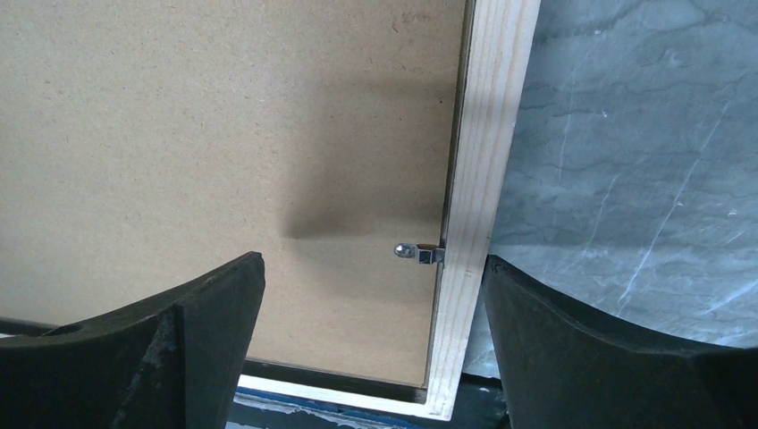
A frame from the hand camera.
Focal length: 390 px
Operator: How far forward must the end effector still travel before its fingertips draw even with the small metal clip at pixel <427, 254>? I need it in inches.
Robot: 0.2
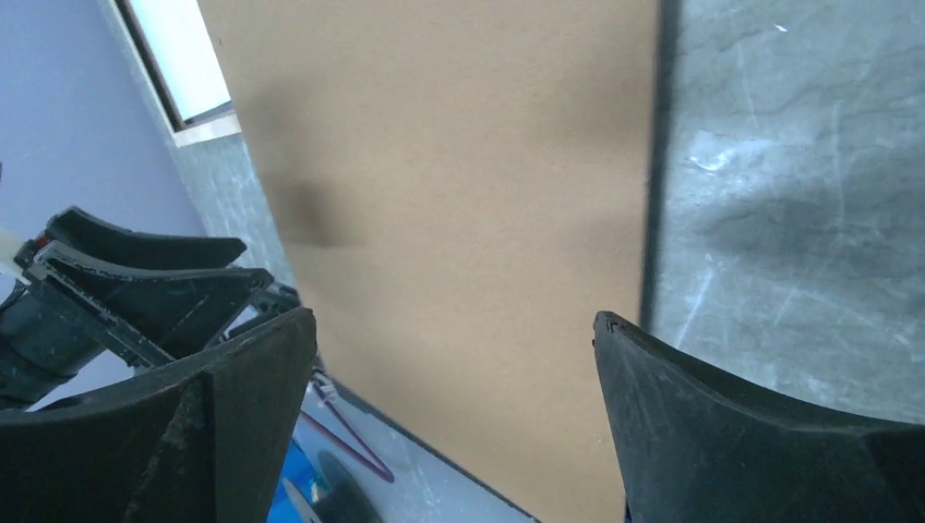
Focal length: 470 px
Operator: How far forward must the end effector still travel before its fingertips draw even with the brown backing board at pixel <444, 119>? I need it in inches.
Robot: 4.4
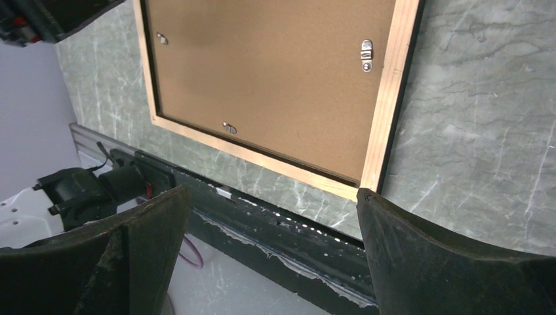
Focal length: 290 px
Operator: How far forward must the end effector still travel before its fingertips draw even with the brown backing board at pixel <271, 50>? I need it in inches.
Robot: 6.7
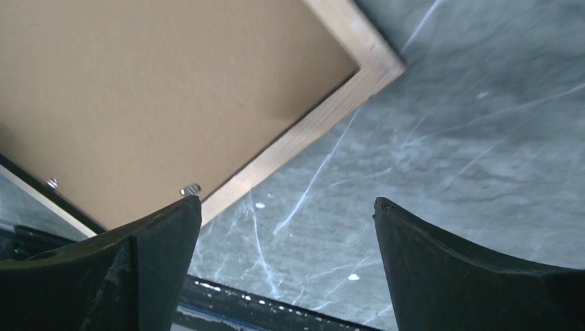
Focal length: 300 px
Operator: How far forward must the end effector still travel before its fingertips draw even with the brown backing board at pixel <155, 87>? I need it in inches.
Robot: 3.4
